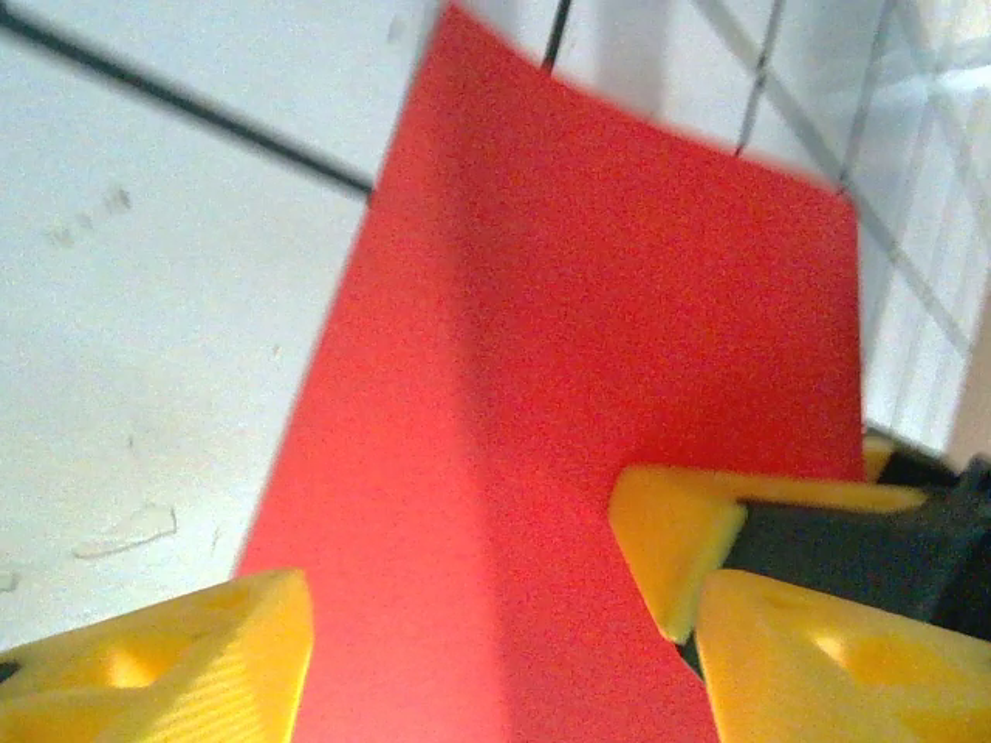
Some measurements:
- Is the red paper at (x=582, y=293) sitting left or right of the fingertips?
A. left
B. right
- B.
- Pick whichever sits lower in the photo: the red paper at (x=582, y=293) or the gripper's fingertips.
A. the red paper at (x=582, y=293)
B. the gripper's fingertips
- B.
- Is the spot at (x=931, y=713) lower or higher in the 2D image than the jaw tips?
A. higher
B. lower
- B.
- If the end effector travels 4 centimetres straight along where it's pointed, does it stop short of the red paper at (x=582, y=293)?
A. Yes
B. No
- A.
